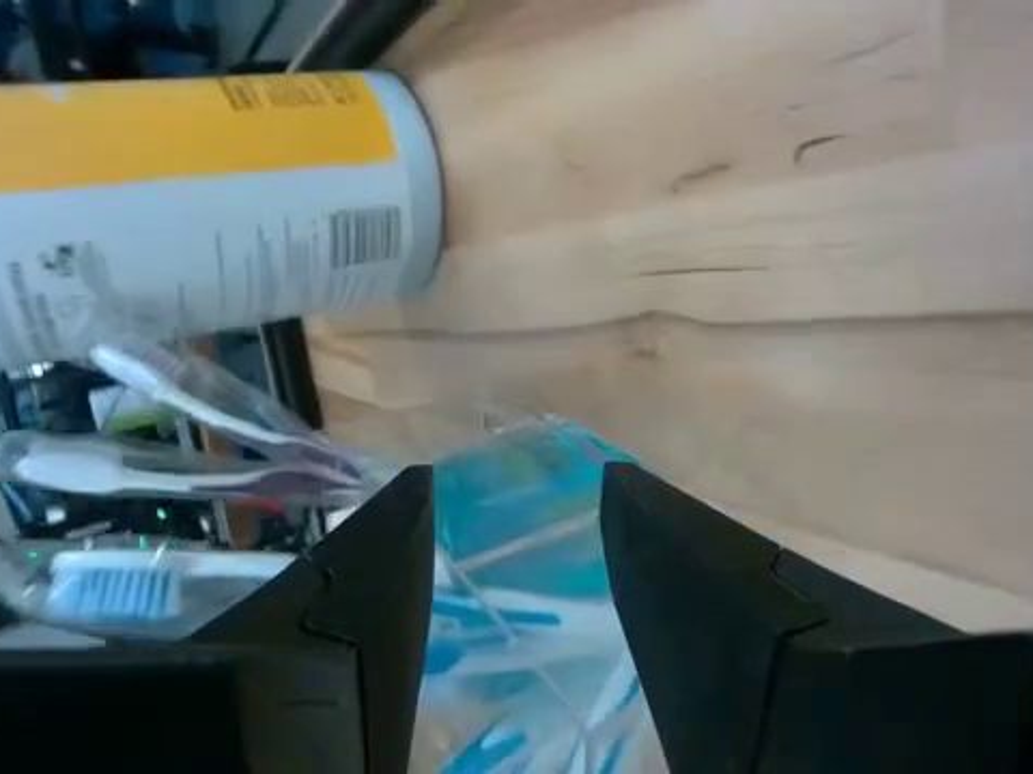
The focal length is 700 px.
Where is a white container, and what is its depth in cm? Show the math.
Position in the image: (201, 205)
Endpoints: (123, 81), (134, 324)
Size in pixels = √((134 - 123)² + (324 - 81)²) = 243 px
True size ≈ 9.3 cm
Depth = focal length × true size / size in pixels = 700 × 9.3 / 243 = 26.8 cm
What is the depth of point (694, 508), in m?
0.090
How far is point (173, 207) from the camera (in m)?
0.255
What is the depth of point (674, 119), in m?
0.185
